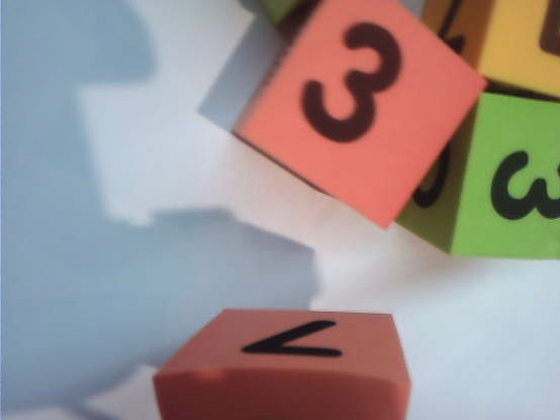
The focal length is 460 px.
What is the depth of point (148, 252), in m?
0.169
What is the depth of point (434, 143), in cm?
13.2
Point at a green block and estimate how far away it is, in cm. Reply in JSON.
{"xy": [520, 187], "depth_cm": 14.3}
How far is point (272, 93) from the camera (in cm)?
11.7
